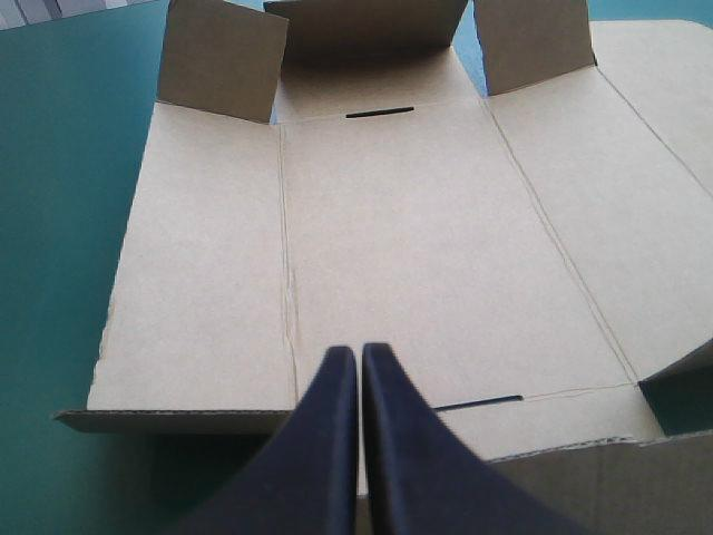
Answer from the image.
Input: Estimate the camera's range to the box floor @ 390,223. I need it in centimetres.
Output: Approximately 38.5 centimetres.
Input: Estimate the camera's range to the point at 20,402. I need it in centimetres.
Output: Approximately 30.7 centimetres.
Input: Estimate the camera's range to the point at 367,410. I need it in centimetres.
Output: Approximately 9.9 centimetres.
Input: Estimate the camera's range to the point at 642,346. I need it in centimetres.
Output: Approximately 30.4 centimetres.
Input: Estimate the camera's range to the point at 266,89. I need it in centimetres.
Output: Approximately 46.6 centimetres.
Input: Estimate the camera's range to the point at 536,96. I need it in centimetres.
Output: Approximately 48.3 centimetres.
